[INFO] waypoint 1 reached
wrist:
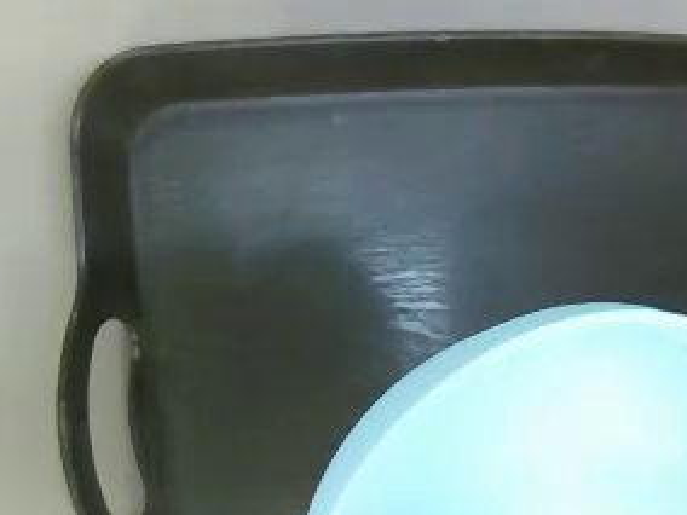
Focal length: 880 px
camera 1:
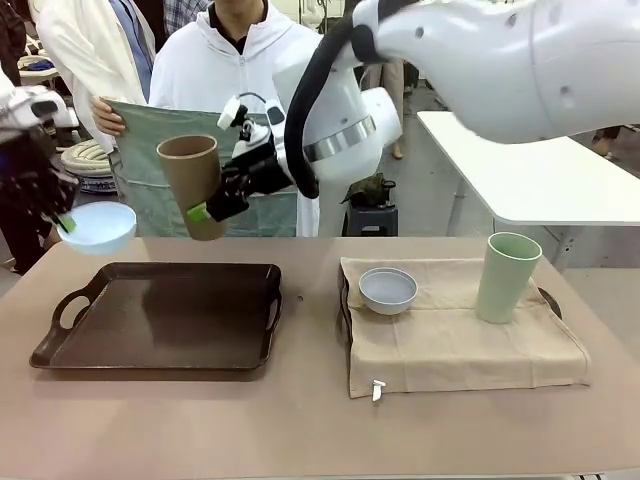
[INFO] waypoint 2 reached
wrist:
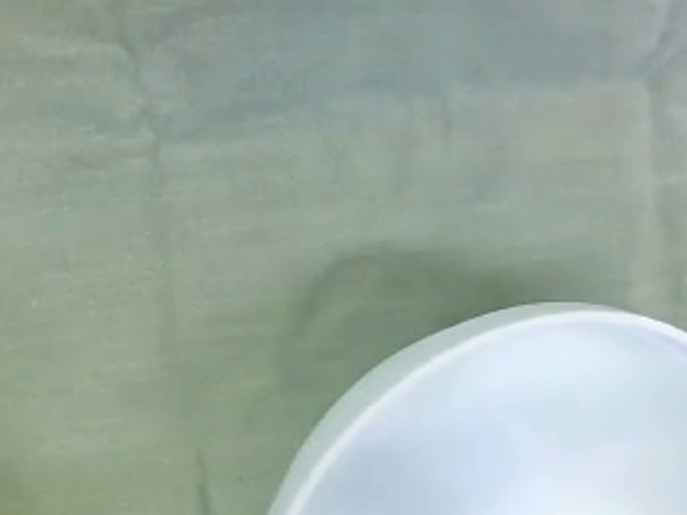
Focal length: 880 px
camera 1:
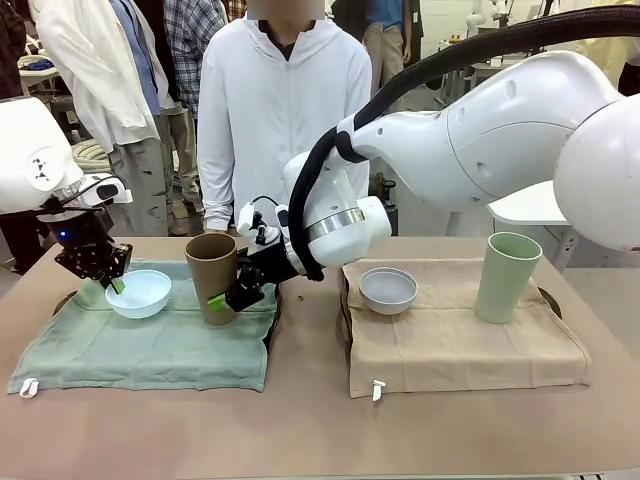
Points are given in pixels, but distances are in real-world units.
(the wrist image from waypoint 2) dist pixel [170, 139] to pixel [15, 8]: 4 centimetres
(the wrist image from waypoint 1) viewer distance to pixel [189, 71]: 32 centimetres
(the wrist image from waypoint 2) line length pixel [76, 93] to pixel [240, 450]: 9 centimetres
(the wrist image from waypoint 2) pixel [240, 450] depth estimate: 19 centimetres
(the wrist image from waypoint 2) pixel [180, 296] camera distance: 18 centimetres
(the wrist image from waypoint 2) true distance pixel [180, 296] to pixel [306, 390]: 4 centimetres
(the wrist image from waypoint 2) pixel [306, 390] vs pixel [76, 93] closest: pixel [76, 93]
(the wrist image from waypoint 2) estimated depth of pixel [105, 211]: 18 centimetres
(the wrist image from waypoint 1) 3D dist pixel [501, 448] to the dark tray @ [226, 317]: 20 centimetres
